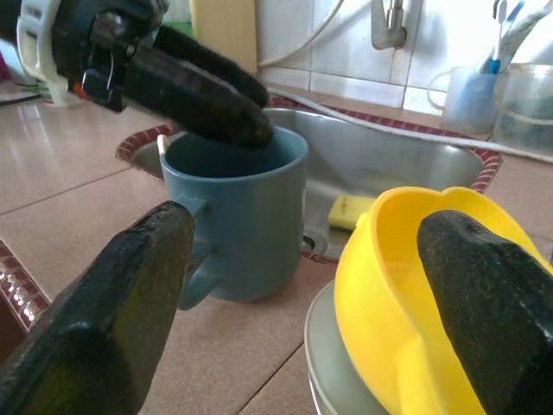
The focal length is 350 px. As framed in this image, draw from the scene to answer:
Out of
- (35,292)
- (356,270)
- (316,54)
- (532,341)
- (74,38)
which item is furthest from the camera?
(316,54)

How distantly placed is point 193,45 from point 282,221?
0.132 metres

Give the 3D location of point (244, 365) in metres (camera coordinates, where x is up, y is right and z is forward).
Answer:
(-0.086, -0.017, 0.183)

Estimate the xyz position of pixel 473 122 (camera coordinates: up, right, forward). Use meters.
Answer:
(0.109, 0.268, 0.465)

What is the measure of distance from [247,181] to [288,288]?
3.90 inches

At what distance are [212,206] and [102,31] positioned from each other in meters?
0.090

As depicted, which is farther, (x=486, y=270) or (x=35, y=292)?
(x=35, y=292)

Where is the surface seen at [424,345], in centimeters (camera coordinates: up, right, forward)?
(-3.6, 3.7, 8.6)

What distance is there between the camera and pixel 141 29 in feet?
0.526

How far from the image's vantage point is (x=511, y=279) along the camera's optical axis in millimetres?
64

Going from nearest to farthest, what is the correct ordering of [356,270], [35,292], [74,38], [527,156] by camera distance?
[356,270]
[74,38]
[35,292]
[527,156]

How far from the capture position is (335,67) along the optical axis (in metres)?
0.637

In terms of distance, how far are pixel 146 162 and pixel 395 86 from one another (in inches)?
16.41

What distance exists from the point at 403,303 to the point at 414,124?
1.569 ft

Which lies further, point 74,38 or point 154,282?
point 74,38

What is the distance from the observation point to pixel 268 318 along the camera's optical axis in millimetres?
209

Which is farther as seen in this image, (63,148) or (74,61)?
(63,148)

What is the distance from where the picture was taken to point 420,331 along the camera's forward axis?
0.089 m

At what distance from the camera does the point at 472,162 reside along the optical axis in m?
0.434

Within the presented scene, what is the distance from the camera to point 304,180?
0.626 feet

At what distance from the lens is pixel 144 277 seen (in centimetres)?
6.6

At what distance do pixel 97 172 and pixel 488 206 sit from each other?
37.5cm

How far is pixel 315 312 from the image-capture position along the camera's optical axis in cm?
16.3
